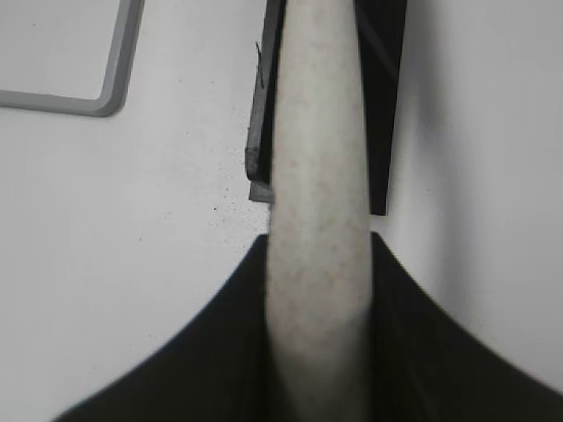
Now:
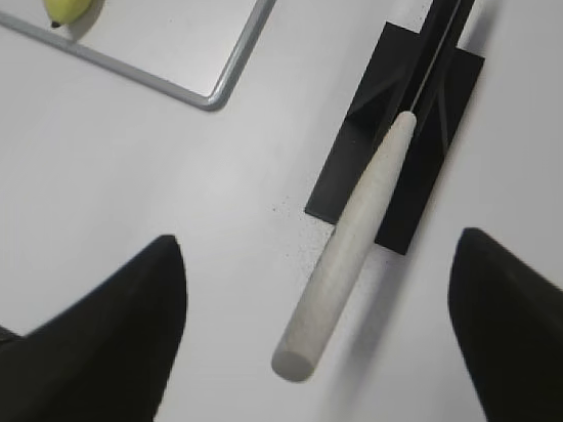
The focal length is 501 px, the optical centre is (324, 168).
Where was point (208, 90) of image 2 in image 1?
[97, 92]
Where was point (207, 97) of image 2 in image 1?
[98, 100]
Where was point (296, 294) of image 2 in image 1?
hidden
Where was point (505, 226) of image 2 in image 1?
[494, 147]
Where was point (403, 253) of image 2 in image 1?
[381, 215]
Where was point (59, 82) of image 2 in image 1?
out of view
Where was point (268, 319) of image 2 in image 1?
hidden
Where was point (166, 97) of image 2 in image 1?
[53, 115]
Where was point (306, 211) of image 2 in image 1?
[252, 198]
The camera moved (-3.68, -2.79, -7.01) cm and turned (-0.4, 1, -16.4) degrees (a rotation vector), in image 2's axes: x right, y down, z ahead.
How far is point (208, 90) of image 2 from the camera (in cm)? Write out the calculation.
Same point in image 1: (97, 92)
Lens distortion: small
With the camera's turn undone = (97, 92) rotated by (0.4, -1, 16.4) degrees = (118, 25)
Parallax in x = 118 − 208 = -90 px
Pixels from centre = 118 − 324 = -206 px
Depth = (focal length × move right − pixels from centre × move ahead) / parallax = (501 × (-3.68) − (-206) × (-7.01)) / (-90) = (-1843.68 − 1444.06) / (-90) = -3287.74 / (-90) = 36.5 cm
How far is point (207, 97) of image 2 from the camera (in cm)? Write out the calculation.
Same point in image 1: (98, 100)
Lens distortion: small
With the camera's turn undone = (98, 100) rotated by (0.4, -1, 16.4) degrees = (116, 33)
Parallax in x = 116 − 207 = -91 px
Pixels from centre = 116 − 324 = -208 px
Depth = (focal length × move right − pixels from centre × move ahead) / parallax = (501 × (-3.68) − (-208) × (-7.01)) / (-91) = (-1843.68 − 1458.08) / (-91) = -3301.76 / (-91) = 36.3 cm
